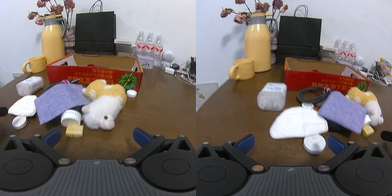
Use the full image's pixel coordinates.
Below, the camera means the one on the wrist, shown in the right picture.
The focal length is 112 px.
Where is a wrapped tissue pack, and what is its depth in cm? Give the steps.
Position in the image: (273, 96)
Edge pixels: (257, 95), (286, 97)
Span in pixels = sqrt((286 - 257)^2 + (97 - 95)^2) = 29 px
Actual span ≈ 6.8 cm
Distance = focal length * actual span / span in pixels = 112 * 6.8 / 29 = 26.3 cm
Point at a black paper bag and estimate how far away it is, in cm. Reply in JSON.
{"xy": [299, 39], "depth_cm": 57.2}
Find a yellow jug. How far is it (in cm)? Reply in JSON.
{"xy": [258, 45], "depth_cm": 44.4}
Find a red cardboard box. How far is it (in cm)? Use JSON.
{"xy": [322, 80], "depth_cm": 34.2}
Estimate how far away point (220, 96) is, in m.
0.323
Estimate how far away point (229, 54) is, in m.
0.688
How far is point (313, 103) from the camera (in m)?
0.281
